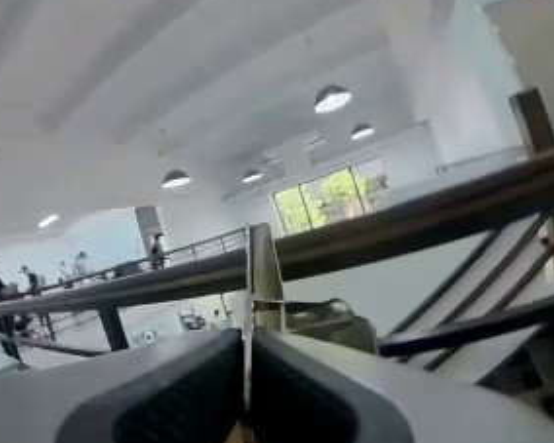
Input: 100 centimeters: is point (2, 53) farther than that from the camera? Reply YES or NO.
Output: YES
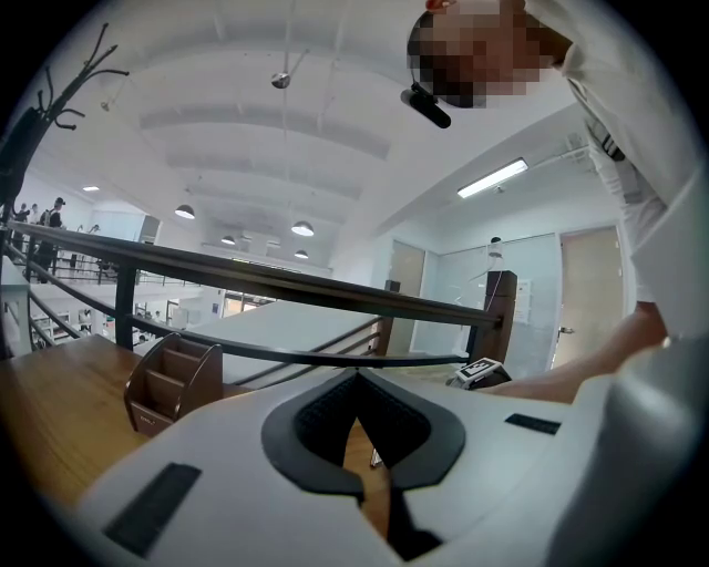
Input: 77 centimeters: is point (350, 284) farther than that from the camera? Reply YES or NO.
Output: NO
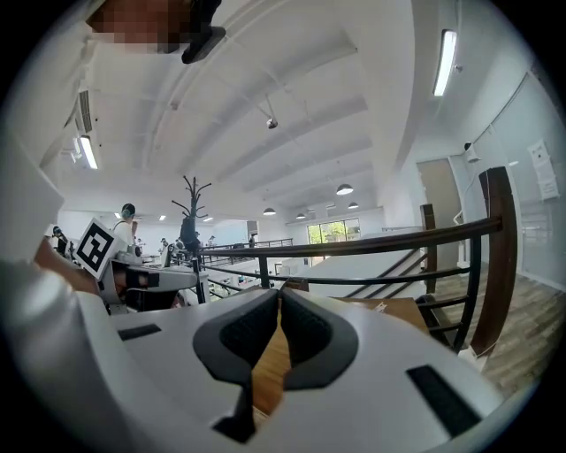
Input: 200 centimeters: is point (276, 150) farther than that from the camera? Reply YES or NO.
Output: YES
